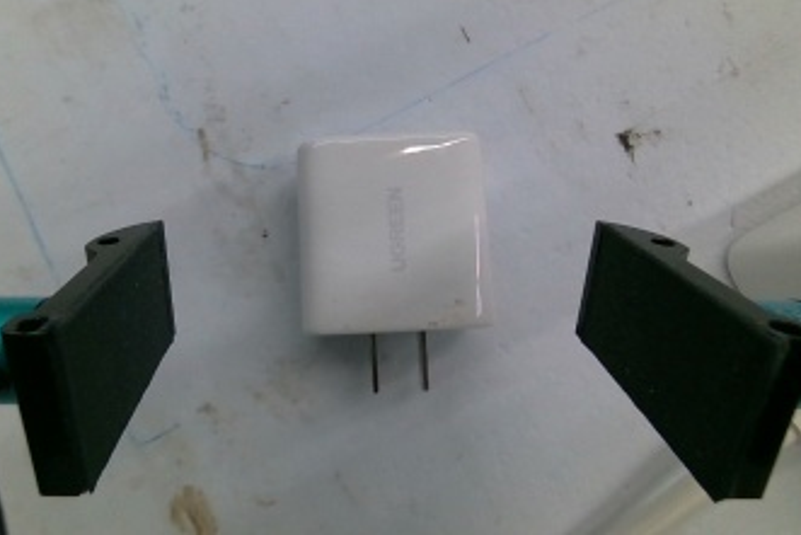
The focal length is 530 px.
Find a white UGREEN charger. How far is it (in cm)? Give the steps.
Pixel: (390, 197)
Endpoints: (300, 267), (486, 258)
Span in pixels = √((486 − 300)² + (267 − 258)²) = 186 px
Real span ≈ 4.5 cm
Distance from the camera = focal length × real span / span in pixels = 530 × 4.5 / 186 = 12.8 cm
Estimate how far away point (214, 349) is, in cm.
15.2
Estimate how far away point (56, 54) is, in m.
0.165
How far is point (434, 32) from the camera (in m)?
0.163
